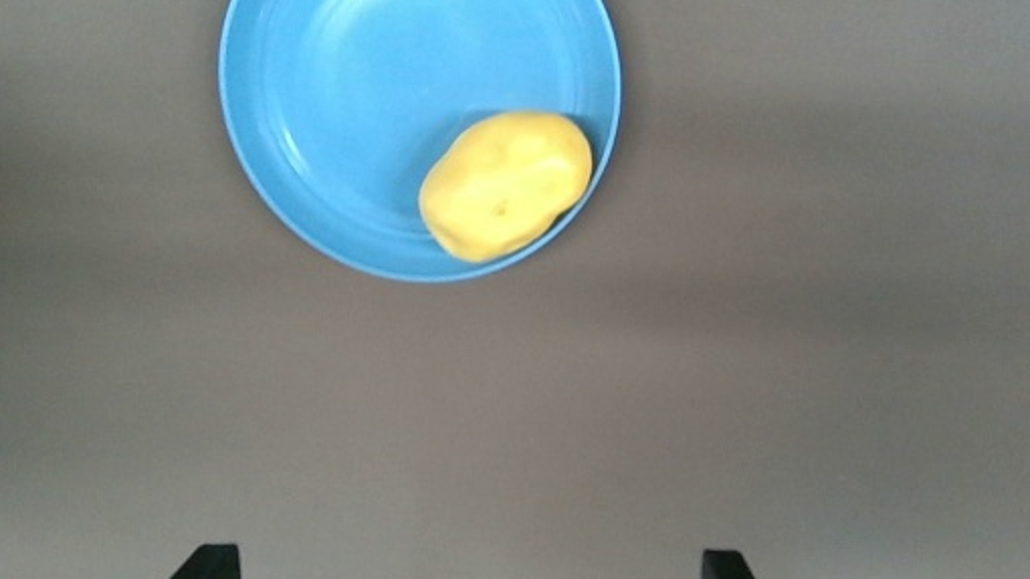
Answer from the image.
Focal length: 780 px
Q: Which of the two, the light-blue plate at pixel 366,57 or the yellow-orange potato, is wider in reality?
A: the light-blue plate
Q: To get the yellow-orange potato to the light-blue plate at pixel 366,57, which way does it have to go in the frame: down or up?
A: up
